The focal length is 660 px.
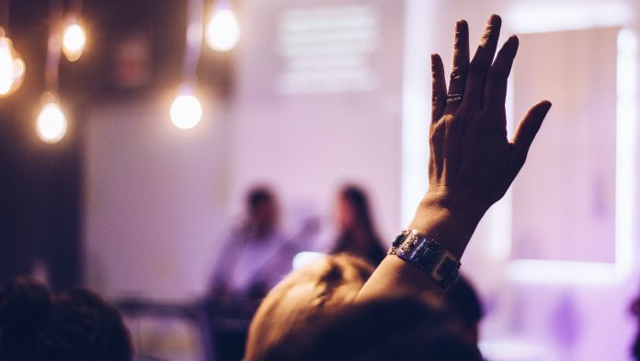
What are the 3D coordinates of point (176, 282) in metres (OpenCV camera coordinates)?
(-1.43, 1.01, 6.55)

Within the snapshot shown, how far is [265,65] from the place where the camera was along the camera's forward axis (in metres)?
6.28

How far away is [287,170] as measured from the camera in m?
6.12

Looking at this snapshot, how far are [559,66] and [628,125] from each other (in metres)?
0.66

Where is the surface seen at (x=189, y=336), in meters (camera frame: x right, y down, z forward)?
(-1.28, 1.53, 6.48)

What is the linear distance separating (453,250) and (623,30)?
469 cm

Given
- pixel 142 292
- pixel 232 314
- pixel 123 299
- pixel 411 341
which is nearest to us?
pixel 411 341

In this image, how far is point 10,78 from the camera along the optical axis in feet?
11.6

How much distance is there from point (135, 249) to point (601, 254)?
4462mm

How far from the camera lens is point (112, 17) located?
22.4 ft

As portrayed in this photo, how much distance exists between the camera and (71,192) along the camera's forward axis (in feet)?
23.1

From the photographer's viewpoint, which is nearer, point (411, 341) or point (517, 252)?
point (411, 341)

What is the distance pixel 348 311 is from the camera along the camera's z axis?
0.58 metres

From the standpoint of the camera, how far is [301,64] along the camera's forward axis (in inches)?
242

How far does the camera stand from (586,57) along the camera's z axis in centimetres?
490

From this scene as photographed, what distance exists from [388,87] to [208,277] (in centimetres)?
251

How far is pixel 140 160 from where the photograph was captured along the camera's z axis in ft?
22.6

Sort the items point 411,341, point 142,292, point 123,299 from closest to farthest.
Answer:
1. point 411,341
2. point 123,299
3. point 142,292

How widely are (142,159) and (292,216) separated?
1.85 meters

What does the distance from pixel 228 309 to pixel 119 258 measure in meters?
2.90

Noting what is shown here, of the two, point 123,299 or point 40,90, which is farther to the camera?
point 40,90

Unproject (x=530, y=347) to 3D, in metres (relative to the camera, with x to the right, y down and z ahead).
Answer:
(1.59, 1.26, 5.01)

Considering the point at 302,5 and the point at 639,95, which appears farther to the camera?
the point at 302,5
